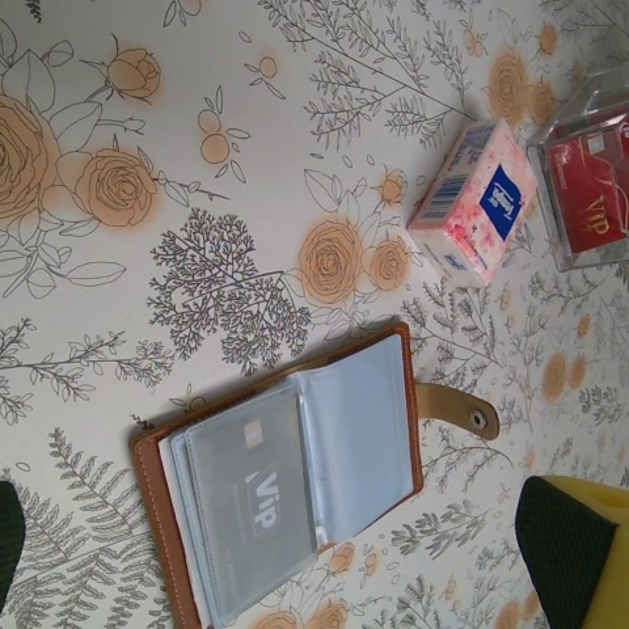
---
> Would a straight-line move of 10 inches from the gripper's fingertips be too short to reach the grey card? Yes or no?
No
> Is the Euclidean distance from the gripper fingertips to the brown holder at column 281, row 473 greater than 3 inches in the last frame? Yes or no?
Yes
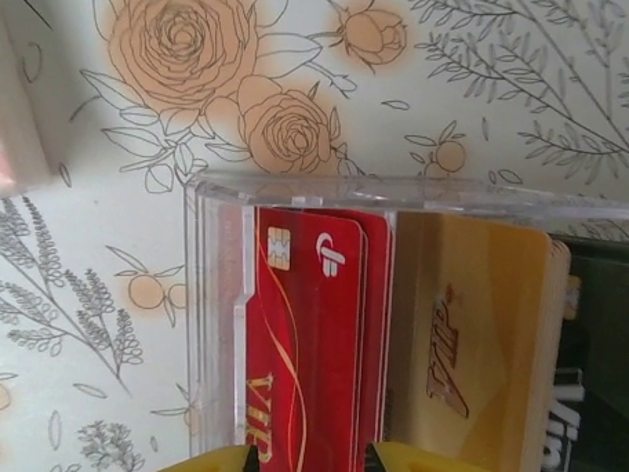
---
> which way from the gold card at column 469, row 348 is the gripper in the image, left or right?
Left
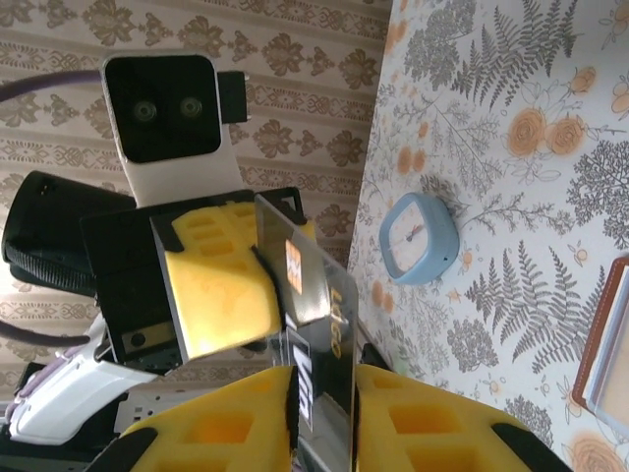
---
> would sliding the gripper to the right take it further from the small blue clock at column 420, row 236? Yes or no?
No
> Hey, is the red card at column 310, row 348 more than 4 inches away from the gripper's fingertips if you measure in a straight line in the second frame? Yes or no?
No
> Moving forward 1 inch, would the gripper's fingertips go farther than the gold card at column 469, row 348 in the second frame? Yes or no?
No
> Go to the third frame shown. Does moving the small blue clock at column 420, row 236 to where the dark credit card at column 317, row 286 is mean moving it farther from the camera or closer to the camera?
Closer
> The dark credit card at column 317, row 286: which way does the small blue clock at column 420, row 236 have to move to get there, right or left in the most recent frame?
Left
